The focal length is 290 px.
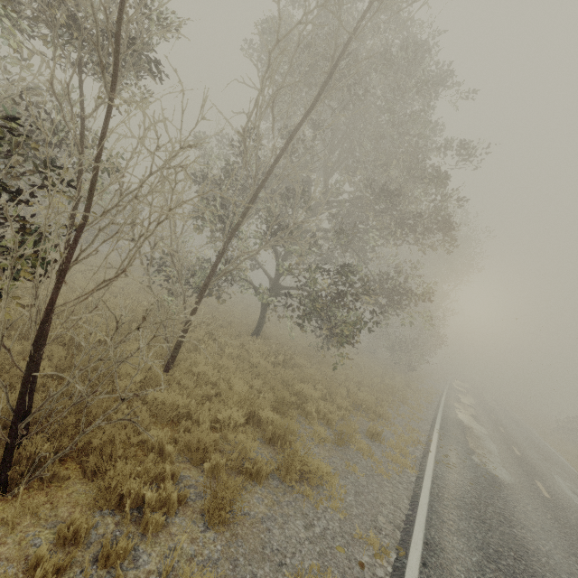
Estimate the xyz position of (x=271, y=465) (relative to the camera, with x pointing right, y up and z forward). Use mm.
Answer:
(-348, -3494, 5719)

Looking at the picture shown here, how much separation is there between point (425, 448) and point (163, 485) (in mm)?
9431

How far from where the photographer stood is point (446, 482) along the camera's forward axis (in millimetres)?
7875

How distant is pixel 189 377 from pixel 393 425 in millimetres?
8101

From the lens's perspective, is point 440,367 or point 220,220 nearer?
point 220,220

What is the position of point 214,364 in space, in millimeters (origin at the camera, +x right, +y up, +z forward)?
(-2351, -2379, 9117)

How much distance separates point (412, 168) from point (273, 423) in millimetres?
11742

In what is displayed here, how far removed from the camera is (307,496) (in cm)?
527

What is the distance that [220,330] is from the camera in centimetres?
1226

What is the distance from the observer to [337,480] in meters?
6.07

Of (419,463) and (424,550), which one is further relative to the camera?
(419,463)

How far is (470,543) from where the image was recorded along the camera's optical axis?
18.4 ft

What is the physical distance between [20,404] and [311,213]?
13349 millimetres

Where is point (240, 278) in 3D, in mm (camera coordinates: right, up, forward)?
(-2207, 474, 13203)

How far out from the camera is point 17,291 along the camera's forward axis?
294 inches

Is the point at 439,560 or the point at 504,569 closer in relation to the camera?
the point at 439,560

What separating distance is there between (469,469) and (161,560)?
10080mm

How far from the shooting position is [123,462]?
3908 mm

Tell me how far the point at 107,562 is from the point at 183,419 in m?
3.09

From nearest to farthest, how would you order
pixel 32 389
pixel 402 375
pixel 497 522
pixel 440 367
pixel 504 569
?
1. pixel 32 389
2. pixel 504 569
3. pixel 497 522
4. pixel 402 375
5. pixel 440 367

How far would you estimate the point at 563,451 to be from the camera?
2223 centimetres

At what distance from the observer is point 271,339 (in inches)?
672

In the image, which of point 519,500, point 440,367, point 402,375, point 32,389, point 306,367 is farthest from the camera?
point 440,367
